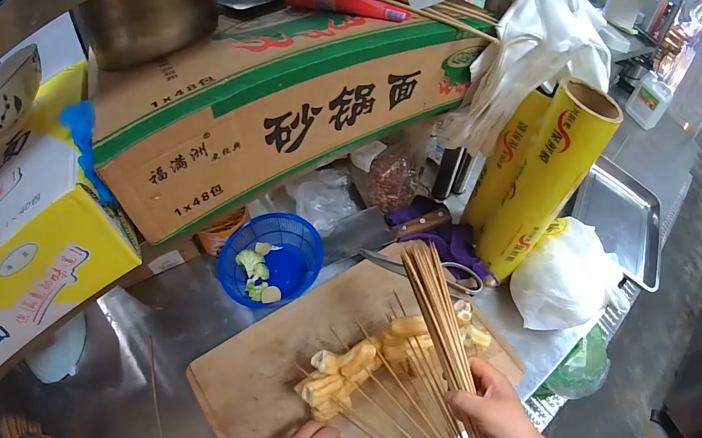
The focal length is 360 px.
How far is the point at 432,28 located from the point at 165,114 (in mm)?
288

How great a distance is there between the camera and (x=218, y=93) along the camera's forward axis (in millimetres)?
270

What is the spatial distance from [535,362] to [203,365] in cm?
58.2

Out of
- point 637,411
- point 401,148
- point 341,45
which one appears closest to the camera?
point 341,45

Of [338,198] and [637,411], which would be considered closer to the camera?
[338,198]

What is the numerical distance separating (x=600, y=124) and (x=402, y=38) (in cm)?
23.4

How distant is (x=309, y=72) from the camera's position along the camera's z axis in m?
0.296

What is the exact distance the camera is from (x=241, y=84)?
27.7 centimetres

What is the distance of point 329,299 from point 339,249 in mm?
111

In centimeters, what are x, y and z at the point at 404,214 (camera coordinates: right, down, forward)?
(9.9, -0.9, 66.9)

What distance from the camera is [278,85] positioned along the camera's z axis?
0.288 m

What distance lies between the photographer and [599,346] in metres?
1.059

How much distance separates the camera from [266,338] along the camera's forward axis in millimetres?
543

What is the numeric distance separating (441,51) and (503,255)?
350mm

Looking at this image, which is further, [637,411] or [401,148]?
[637,411]

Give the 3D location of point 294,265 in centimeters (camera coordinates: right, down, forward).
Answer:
(-10.1, 8.2, 63.7)

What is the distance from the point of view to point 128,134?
0.246m

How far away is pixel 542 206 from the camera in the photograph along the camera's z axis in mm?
452

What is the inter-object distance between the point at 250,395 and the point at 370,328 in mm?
224

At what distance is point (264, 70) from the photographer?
0.291m

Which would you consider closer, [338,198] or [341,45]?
[341,45]

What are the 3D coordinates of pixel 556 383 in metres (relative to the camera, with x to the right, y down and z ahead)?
(0.722, 0.558, 1.016)

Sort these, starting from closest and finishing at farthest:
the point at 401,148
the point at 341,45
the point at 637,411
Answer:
the point at 341,45, the point at 401,148, the point at 637,411
